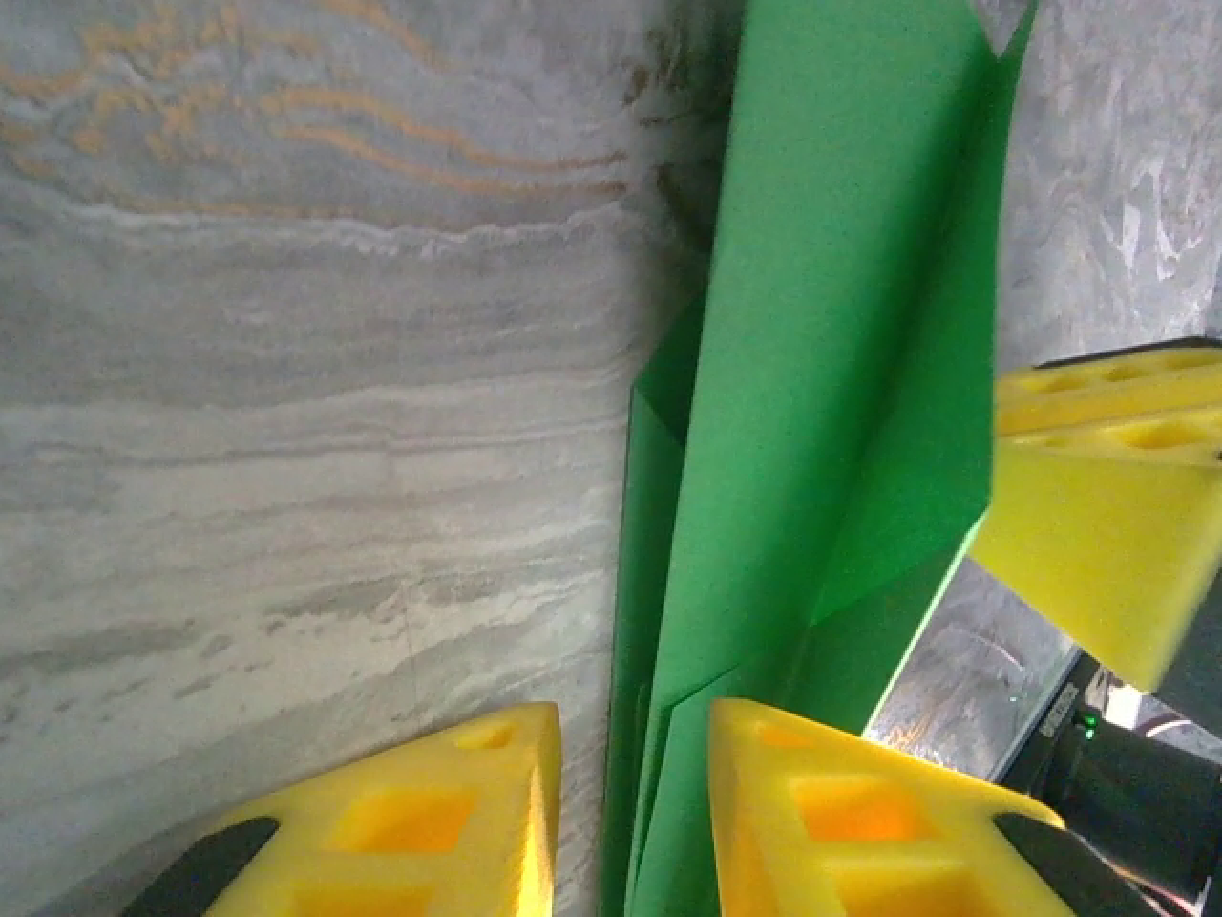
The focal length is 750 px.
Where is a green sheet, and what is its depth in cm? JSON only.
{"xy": [808, 497], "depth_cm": 11.1}
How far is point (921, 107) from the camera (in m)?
0.106
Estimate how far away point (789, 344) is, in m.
0.101
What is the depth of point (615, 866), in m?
0.121
